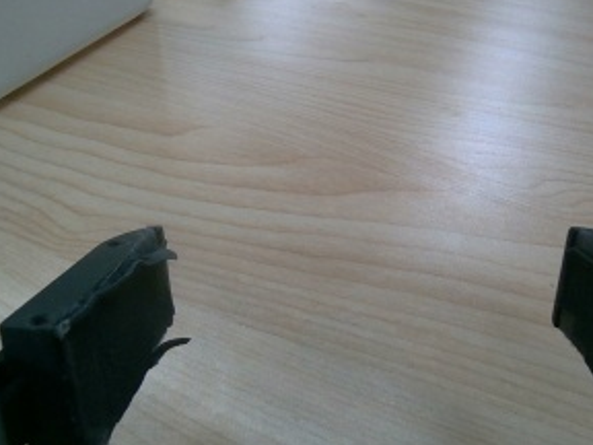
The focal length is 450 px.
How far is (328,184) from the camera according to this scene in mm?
176

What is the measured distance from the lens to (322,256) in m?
0.15

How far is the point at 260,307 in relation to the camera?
137mm

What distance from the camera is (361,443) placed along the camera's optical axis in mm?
109

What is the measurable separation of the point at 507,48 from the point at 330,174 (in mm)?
165

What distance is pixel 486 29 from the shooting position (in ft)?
0.92

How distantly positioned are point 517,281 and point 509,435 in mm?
52

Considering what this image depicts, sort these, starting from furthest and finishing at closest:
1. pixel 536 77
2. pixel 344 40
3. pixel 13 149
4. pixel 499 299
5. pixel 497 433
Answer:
pixel 344 40
pixel 536 77
pixel 13 149
pixel 499 299
pixel 497 433

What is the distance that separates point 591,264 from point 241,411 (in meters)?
0.09

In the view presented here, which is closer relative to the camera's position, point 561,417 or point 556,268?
point 561,417

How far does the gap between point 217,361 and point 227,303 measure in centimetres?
1.9

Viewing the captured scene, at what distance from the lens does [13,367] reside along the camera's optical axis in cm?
6.1

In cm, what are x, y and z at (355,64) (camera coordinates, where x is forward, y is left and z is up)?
(24.6, -3.3, 8.7)

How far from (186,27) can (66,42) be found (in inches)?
2.75

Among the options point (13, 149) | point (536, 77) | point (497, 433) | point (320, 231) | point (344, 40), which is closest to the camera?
point (497, 433)

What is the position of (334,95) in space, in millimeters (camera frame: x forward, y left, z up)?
(223, -19, 63)

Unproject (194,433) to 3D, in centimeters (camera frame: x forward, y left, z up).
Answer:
(11.2, 2.5, -5.2)

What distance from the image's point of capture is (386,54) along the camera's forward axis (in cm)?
25.4

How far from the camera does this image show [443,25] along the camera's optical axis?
11.20 inches

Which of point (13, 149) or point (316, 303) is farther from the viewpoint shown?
point (13, 149)

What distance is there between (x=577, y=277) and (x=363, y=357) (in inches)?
2.41

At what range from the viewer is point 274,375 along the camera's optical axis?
0.400ft
